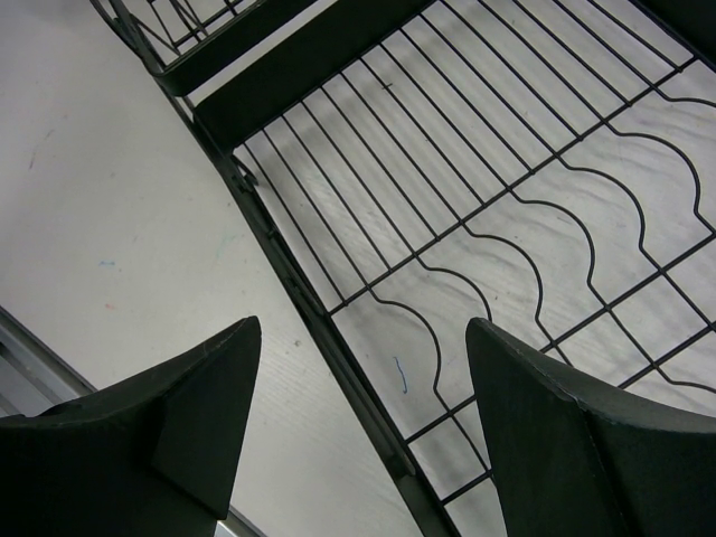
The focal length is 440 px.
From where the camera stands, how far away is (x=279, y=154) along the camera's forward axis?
34.0cm

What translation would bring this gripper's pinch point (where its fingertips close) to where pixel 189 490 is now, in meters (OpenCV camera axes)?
(-0.035, 0.026, -0.059)

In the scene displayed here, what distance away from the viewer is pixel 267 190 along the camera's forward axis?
1.108 feet

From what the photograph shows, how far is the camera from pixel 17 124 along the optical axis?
0.428 meters

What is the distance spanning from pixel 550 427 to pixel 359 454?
0.717 ft

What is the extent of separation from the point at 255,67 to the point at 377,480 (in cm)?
27.5

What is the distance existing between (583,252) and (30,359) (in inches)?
16.83

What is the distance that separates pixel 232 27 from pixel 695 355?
30.3 centimetres

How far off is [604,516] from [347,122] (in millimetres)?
307

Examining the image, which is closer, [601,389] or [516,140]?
[601,389]

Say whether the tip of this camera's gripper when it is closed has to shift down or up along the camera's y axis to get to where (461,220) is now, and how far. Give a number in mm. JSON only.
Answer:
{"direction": "up", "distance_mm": 54}

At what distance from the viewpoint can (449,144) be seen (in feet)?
1.012

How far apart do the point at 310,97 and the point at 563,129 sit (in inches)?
7.46

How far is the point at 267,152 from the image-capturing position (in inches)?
13.62

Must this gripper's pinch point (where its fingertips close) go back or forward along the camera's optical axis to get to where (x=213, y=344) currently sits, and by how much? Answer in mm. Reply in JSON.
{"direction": "back", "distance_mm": 33}

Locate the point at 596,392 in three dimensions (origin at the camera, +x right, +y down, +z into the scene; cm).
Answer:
(4.4, 2.2, 8.3)

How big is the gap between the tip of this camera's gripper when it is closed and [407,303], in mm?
146

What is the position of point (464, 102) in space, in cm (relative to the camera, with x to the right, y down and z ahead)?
(7.0, -12.4, 31.3)

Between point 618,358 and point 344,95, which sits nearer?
point 618,358

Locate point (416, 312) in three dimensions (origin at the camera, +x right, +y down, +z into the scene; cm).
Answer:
(3.2, 2.4, 28.9)

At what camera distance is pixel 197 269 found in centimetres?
34.0

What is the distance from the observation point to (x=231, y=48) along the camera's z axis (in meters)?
0.227

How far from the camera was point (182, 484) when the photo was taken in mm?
87

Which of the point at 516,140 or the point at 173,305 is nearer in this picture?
the point at 516,140

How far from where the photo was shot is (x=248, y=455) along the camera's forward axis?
0.974 ft

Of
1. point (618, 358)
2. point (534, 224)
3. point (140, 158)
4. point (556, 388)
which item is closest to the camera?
point (556, 388)

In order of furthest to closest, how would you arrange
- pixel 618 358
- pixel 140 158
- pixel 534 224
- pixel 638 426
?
pixel 140 158 → pixel 534 224 → pixel 618 358 → pixel 638 426
